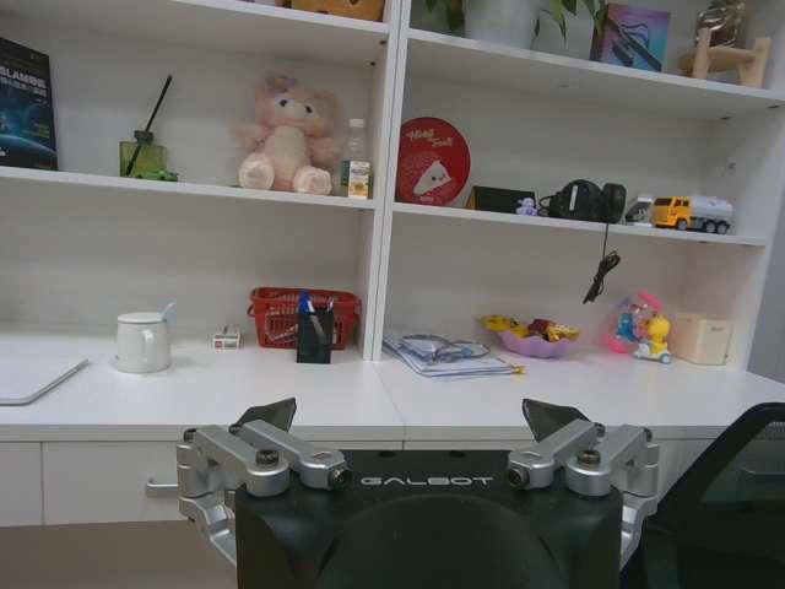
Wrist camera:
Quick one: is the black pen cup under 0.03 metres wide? No.
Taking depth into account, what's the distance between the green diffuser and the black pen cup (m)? 0.574 metres.
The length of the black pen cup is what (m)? 0.116 metres.
